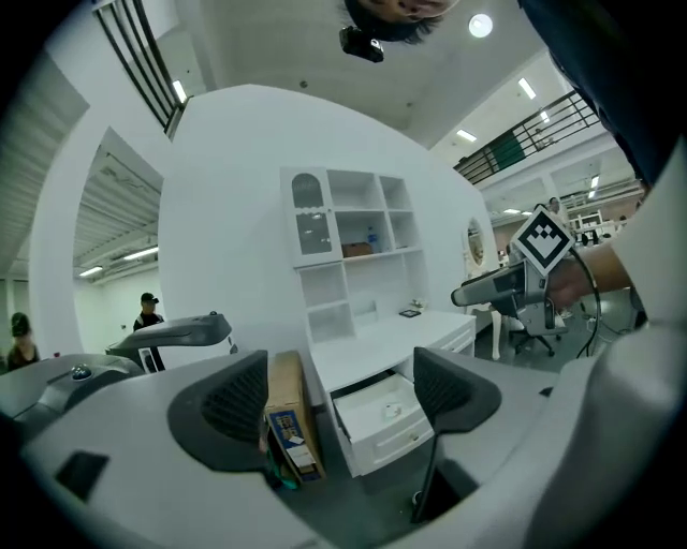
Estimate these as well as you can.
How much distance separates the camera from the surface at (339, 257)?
104.5 cm
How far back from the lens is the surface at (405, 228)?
152.1 cm
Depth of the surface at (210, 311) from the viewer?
110.5 cm
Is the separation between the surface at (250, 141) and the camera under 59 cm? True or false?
False
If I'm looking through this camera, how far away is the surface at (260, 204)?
130.1 cm
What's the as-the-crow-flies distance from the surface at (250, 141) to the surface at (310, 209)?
134.2 cm
